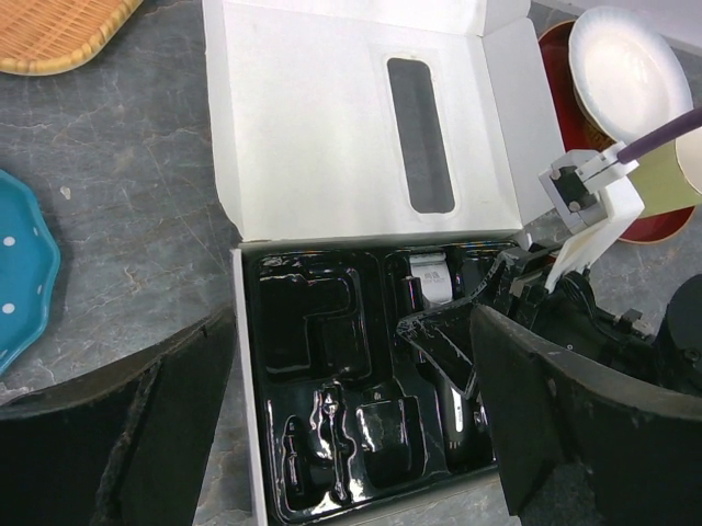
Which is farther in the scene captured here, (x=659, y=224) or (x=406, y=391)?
(x=659, y=224)

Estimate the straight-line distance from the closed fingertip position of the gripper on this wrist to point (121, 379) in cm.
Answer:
7.9

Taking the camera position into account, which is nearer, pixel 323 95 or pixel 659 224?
pixel 323 95

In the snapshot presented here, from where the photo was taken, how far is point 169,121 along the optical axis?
0.371 m

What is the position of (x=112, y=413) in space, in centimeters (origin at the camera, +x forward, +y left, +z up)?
(7.5, 4.3, -2.6)

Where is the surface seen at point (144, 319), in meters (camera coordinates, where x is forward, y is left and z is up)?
(0.335, 0.167, -0.043)

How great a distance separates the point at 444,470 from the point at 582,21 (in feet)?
1.766

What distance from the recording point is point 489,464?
1.157 ft

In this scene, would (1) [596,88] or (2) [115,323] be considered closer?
(2) [115,323]

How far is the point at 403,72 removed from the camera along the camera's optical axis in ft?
1.295

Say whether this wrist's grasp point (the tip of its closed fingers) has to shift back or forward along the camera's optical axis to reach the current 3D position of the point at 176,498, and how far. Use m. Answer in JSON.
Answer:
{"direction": "back", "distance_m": 0.048}

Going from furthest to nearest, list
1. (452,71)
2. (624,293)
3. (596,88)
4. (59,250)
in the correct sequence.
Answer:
1. (596,88)
2. (624,293)
3. (452,71)
4. (59,250)

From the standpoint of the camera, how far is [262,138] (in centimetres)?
33.4

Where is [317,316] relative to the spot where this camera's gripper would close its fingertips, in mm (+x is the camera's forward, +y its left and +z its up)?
(191, 29, -22)

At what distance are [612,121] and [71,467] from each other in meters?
0.648

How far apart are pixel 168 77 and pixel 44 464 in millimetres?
394

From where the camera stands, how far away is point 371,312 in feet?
1.164

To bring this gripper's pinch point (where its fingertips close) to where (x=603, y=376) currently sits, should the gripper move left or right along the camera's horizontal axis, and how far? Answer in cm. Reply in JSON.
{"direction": "right", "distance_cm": 5.2}

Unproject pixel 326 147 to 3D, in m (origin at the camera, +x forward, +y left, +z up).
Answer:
(0.351, 0.025, 0.095)

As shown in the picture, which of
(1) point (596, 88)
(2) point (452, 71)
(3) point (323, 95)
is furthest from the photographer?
(1) point (596, 88)

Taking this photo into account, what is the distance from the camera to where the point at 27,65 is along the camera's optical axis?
0.326m

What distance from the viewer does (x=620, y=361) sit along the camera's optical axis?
0.213 m

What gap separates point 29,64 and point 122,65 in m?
0.066

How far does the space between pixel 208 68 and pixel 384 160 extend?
0.152 meters

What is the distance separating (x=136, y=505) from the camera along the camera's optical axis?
0.272ft

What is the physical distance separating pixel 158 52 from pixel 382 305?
0.299 m

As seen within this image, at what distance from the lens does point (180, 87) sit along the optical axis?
1.247ft
